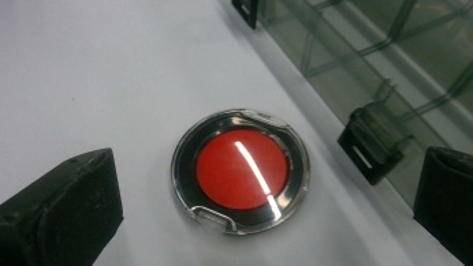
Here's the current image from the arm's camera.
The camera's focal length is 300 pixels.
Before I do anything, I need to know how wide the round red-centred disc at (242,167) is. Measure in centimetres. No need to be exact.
I'd put it at 4cm.

